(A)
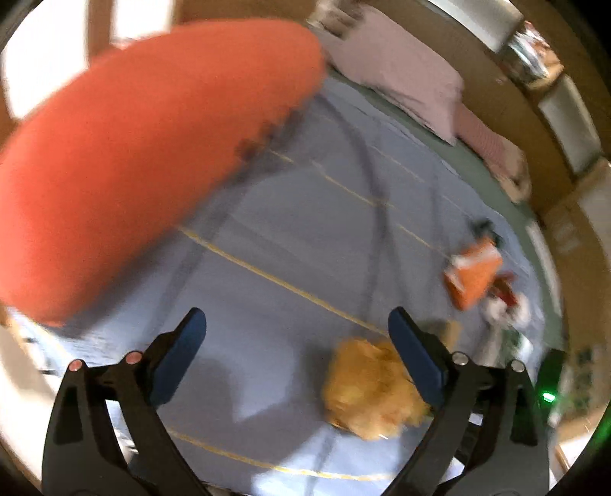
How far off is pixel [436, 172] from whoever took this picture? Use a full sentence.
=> The z-distance from the camera to pixel [436, 172] is 0.422 m.
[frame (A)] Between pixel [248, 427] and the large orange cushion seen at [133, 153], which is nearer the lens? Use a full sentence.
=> Of the large orange cushion seen at [133, 153] and pixel [248, 427], the shallower in depth is the large orange cushion seen at [133, 153].
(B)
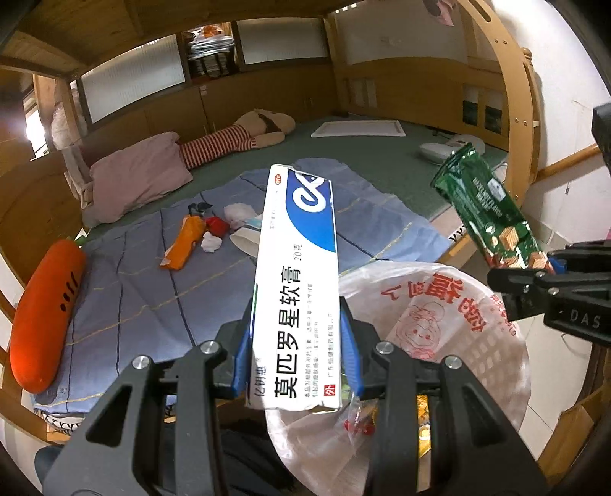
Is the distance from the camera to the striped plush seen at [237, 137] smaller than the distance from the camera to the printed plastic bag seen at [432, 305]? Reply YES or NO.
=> NO.
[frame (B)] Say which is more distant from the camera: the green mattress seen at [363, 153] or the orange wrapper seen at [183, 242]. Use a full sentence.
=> Out of the green mattress seen at [363, 153] and the orange wrapper seen at [183, 242], the one further from the camera is the green mattress.
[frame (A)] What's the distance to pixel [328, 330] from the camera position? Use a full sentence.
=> The depth of pixel [328, 330] is 0.192 m.
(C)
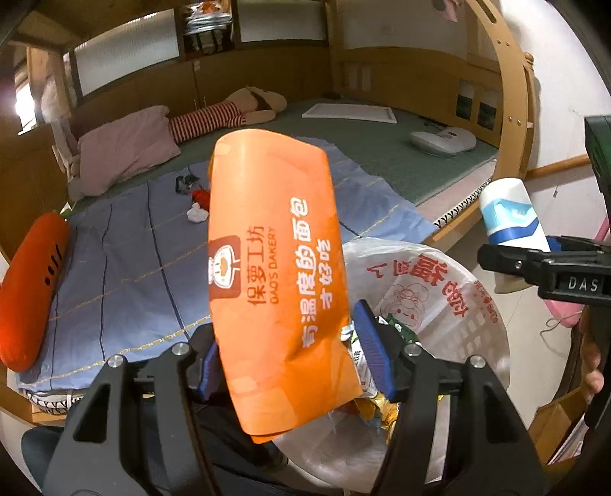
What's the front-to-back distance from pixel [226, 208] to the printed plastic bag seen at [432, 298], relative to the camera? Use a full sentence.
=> Behind pixel [226, 208], at a greater camera distance, sits the printed plastic bag seen at [432, 298], by 0.186 m.
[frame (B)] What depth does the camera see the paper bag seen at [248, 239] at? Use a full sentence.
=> The distance from the camera to the paper bag seen at [248, 239] is 0.423 m.
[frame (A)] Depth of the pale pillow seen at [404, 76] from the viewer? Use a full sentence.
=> The pale pillow seen at [404, 76] lies at roughly 0.517 m from the camera.
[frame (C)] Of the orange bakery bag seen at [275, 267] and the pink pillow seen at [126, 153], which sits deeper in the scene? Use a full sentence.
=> Between the orange bakery bag seen at [275, 267] and the pink pillow seen at [126, 153], the greater distance from the camera belongs to the pink pillow.
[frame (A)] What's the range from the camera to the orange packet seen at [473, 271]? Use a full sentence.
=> The z-distance from the camera to the orange packet seen at [473, 271] is 0.276 m.
